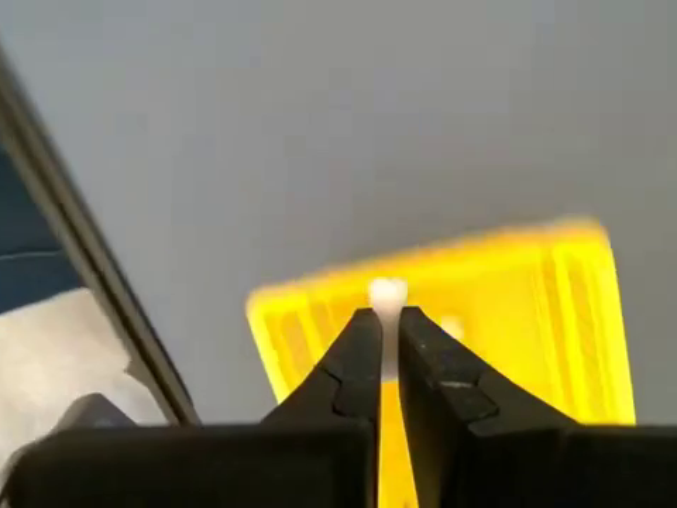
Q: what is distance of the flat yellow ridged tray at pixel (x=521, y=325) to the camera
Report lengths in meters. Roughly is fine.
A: 0.20m.
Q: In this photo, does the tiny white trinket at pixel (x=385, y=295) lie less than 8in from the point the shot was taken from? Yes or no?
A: Yes.
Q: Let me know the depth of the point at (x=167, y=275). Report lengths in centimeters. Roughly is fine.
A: 23cm.
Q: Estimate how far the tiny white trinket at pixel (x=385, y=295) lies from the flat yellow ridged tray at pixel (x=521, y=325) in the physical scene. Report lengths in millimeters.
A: 116mm.
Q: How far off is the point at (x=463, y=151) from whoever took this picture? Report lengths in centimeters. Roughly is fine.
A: 18cm.
